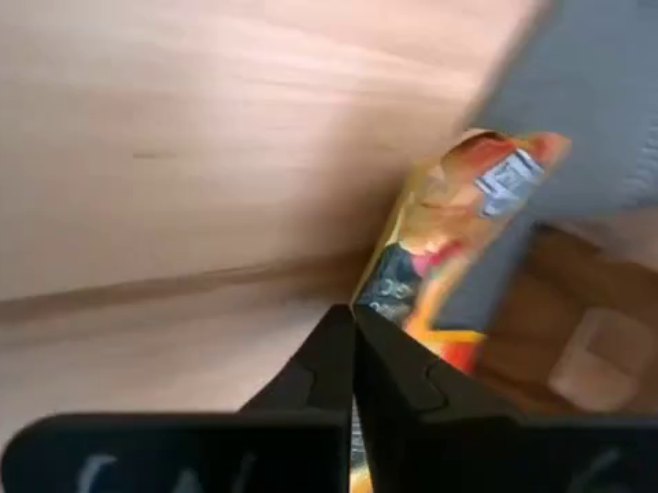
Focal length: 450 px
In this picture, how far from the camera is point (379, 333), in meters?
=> Approximately 0.088 meters.
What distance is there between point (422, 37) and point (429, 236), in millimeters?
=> Best guess: 46 millimeters.
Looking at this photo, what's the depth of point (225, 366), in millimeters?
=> I'd say 103 millimeters.
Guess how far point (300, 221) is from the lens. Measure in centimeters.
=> That's 9.8 centimeters.
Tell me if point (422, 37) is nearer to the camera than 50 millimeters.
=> No.
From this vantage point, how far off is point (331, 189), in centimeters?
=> The depth is 9.9 centimeters.
